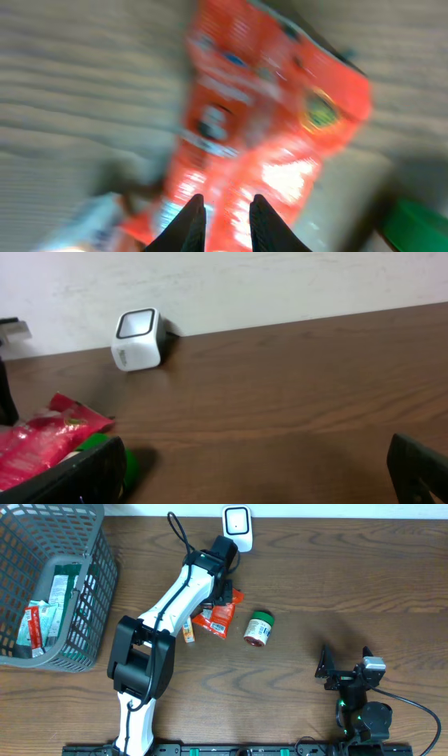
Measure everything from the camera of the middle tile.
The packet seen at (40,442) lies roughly 33.8cm from the fingertips.
